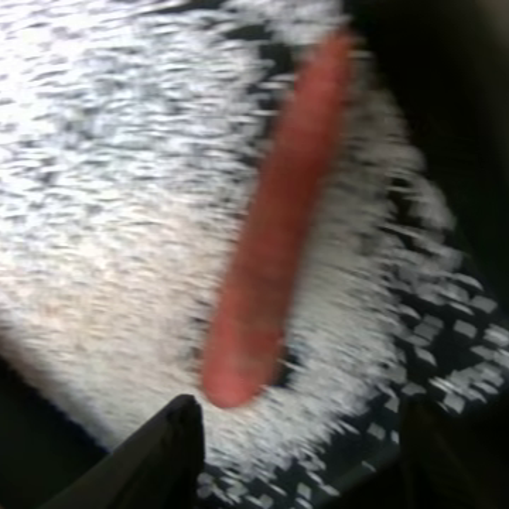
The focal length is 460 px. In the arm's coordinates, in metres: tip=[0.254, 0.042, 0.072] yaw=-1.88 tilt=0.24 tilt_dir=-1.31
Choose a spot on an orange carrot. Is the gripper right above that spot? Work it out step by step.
Orange carrot: pixel (245, 341)
Going straight down, the gripper lands at: (259, 305)
Gap right in the image ≈ -0.006 m
Gap up in the image ≈ -0.012 m
Image right, in the arm's axes = (cos(yaw), sin(yaw)) = (cos(-1.88), sin(-1.88)) = (-0.304, -0.953)
Image up, in the arm's axes = (-sin(yaw), cos(yaw)) = (0.953, -0.304)
Move = gap right × image right + gap up × image up = -0.006 × (-0.304, -0.953) + (-0.012) × (0.953, -0.304) = (-0.010, 0.009) m
New position = tip + move = (0.254, 0.042) + (-0.010, 0.009) = (0.244, 0.051) m
Length of the move = √((-0.010)² + 0.009²) = 0.013 m
Lined up (within 0.02 m)? 0.013 < 0.02, so yes
